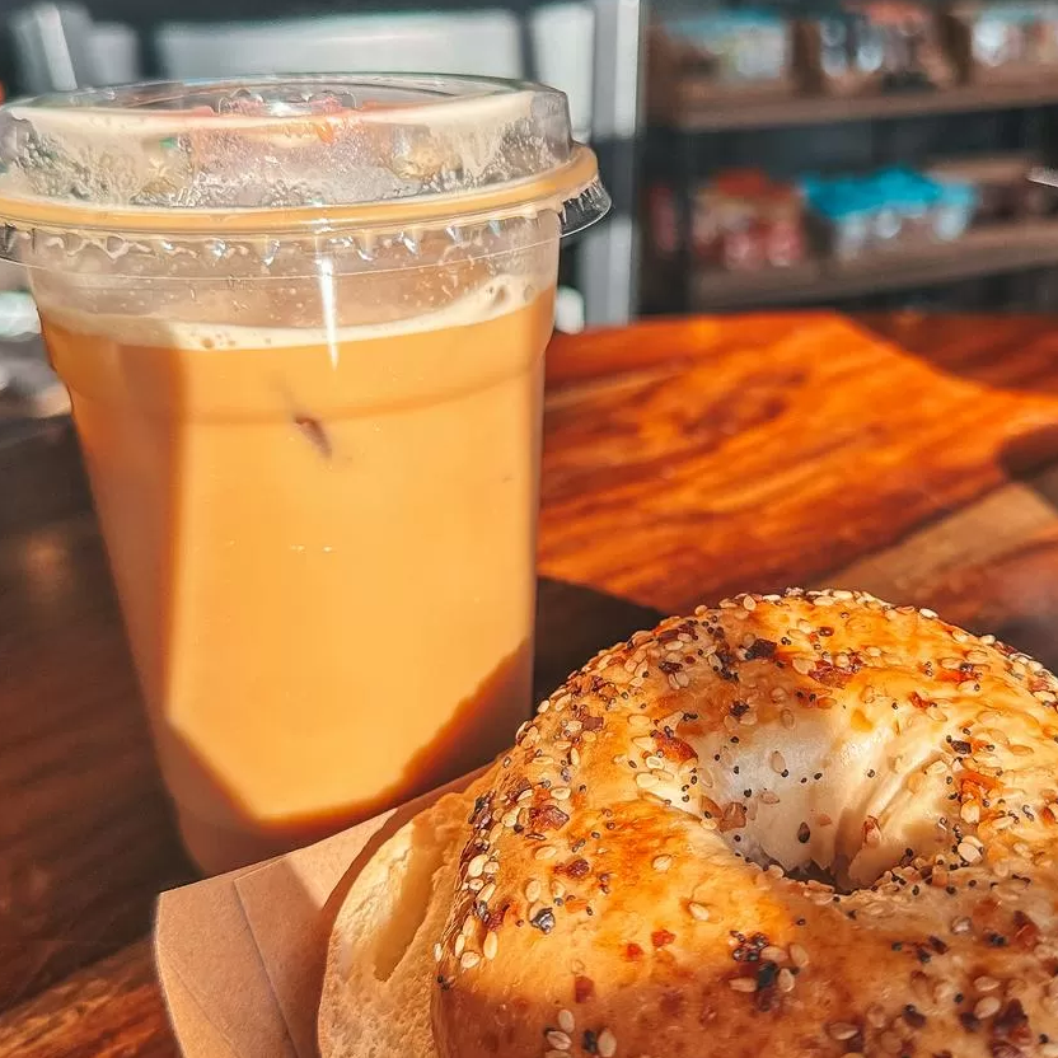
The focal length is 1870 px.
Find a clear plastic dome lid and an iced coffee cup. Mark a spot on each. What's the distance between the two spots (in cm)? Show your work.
Clear plastic dome lid: at (280, 160), depth: about 30.3 cm
Iced coffee cup: at (304, 412), depth: about 31.2 cm
Difference in the image plane: about 4.1 cm
Depth difference = 31.2 - 30.3 = 0.9 cm
Distance = sqrt(difference in the image plane^2 + depth difference^2) = sqrt(4.1^2 + 0.9^2) = 4.2 cm
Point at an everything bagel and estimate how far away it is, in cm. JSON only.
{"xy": [819, 946], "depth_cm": 24.9}
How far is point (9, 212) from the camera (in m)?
0.302
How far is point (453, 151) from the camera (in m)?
0.313
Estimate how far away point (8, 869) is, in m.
0.331
